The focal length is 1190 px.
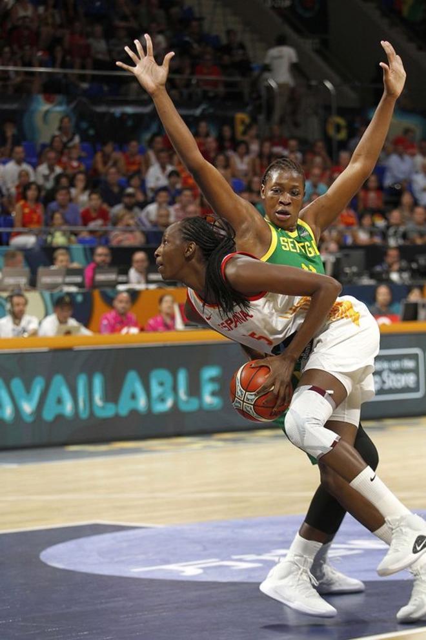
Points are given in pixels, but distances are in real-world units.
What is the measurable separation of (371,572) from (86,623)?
164 centimetres

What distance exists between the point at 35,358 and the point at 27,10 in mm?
8461

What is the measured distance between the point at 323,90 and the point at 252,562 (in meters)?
17.1

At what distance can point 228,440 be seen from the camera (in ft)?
40.2

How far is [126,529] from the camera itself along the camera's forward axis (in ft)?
23.9

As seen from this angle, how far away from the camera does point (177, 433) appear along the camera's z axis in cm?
1256

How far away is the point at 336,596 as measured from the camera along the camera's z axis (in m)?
5.41

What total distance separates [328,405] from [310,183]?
1394 cm

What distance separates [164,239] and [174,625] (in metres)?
1.58

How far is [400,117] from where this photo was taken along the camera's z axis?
75.7 feet

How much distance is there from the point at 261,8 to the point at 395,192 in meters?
5.46

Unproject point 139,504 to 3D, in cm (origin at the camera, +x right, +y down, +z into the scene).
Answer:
(-52, 129, 838)

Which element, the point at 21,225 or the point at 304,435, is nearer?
the point at 304,435

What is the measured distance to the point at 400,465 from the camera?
10.1 metres

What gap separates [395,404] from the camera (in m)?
13.9

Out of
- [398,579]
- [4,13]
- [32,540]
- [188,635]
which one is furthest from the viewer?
[4,13]

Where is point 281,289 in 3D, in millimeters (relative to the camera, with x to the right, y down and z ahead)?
(274, -121, 4758)

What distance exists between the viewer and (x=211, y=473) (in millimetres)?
9922

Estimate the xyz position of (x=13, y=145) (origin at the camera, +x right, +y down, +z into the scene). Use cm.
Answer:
(-282, -246, 1688)

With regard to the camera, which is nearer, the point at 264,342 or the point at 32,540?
the point at 264,342

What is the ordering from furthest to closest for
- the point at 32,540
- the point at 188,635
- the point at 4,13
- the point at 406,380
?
the point at 4,13, the point at 406,380, the point at 32,540, the point at 188,635

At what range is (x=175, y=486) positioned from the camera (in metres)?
9.23

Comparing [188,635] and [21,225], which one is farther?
[21,225]
